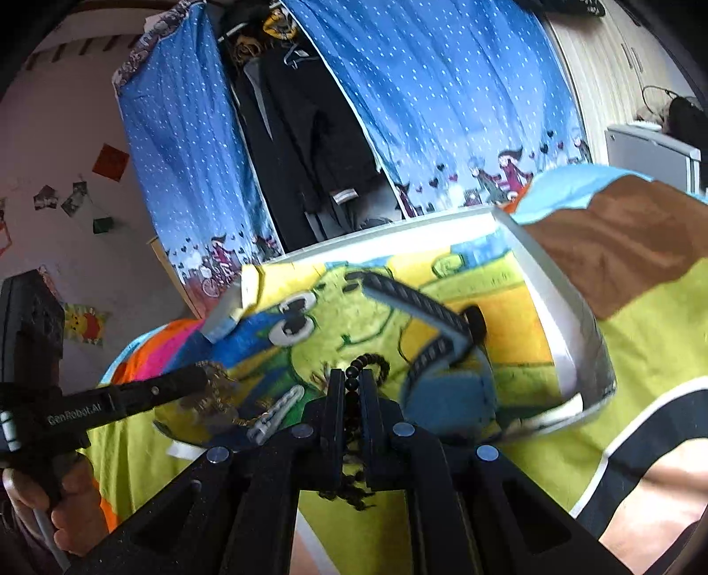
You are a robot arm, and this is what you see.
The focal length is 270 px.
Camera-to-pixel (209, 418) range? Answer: About 19.4 cm.
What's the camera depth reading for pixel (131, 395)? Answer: About 10.3 cm.
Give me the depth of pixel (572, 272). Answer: About 17.8 cm.
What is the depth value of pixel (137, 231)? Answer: About 174.0 cm.
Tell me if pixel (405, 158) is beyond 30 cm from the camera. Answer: Yes.
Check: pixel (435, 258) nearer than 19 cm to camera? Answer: No.
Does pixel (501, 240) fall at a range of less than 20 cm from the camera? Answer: No.
